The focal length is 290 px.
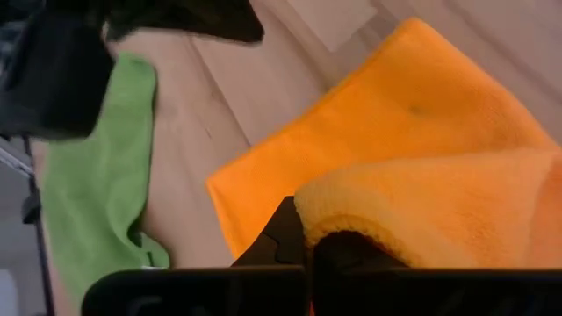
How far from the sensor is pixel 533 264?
0.128 m

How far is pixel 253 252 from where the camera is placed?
6.6 centimetres

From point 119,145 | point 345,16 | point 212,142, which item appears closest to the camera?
point 345,16

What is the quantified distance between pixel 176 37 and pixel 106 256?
232mm

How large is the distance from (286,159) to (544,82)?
0.504 feet

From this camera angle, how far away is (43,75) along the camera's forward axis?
3.22 inches

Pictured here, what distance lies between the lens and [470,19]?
0.171 meters

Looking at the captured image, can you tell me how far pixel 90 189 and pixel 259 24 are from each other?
10.63 inches

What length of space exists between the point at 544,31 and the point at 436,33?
5.2 centimetres

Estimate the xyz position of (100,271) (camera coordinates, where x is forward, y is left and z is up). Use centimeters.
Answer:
(26.2, 16.5, -10.4)

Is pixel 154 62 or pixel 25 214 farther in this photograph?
pixel 25 214

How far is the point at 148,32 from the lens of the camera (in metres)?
0.330

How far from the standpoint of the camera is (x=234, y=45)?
0.261 metres

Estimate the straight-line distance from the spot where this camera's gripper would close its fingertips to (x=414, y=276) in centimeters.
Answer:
7.3

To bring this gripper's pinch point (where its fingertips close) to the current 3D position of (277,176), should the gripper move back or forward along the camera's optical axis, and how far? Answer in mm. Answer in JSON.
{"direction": "forward", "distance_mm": 103}

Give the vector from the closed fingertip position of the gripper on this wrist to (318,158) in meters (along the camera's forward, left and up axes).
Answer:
(0.089, -0.017, 0.019)

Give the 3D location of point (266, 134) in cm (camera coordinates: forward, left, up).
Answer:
(23.0, 1.0, 1.9)

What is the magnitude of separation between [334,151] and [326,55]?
7.5 centimetres

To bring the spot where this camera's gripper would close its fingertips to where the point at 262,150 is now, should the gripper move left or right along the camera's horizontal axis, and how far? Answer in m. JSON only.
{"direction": "left", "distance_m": 0.023}

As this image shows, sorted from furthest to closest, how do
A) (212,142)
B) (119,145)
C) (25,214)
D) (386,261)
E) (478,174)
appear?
(25,214) → (119,145) → (212,142) → (478,174) → (386,261)

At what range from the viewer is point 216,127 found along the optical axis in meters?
0.257

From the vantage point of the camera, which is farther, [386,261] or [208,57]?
[208,57]

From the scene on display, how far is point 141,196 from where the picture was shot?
28.8 centimetres

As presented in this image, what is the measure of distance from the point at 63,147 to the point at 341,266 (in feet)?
1.211

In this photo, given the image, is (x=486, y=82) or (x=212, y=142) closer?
(x=486, y=82)

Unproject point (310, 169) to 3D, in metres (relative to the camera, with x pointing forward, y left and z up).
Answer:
(0.200, -0.022, -0.008)

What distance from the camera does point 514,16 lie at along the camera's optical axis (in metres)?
0.161
